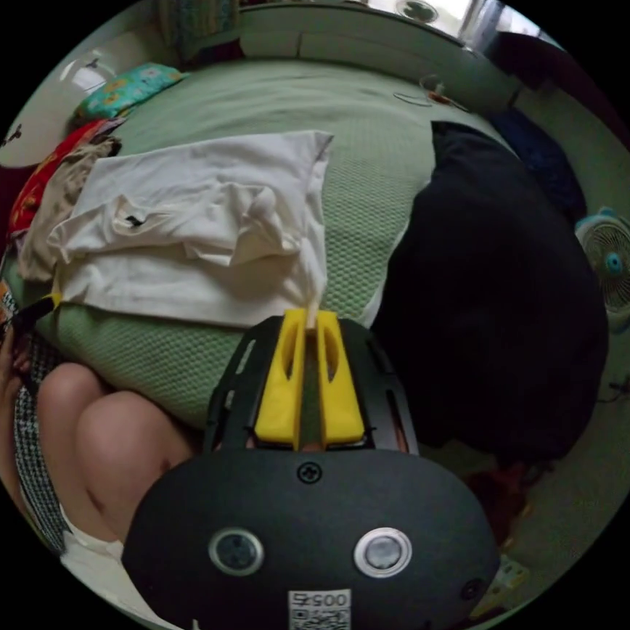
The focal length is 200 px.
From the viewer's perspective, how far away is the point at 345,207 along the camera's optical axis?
23.3 centimetres

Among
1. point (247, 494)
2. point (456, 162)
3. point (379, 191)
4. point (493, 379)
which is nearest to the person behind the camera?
point (247, 494)

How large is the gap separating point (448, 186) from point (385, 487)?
190mm

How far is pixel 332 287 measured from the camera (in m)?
0.204

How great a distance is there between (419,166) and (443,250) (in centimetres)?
28.8

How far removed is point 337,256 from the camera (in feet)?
0.705

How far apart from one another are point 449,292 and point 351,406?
96 mm

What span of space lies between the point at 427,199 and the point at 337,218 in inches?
4.93

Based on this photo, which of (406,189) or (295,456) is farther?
(406,189)

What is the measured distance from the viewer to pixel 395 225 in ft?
0.744

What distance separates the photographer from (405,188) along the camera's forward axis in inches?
9.78

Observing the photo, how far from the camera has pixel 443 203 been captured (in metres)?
0.114

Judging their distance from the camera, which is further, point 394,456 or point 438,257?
point 438,257

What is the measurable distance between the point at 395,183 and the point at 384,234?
0.108 meters

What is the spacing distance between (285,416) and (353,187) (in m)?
0.284

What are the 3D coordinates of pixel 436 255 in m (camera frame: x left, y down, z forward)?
(-0.076, -0.038, 0.111)

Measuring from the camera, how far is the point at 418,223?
118mm

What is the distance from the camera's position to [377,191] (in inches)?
9.54

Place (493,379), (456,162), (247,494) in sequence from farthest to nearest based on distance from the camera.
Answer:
(456,162), (493,379), (247,494)

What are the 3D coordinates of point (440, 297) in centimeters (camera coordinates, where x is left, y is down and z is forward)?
(-7.9, -1.1, 11.3)

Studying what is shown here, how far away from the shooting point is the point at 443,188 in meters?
0.121

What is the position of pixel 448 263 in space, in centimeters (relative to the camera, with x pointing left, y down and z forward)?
(-8.4, -3.3, 10.8)
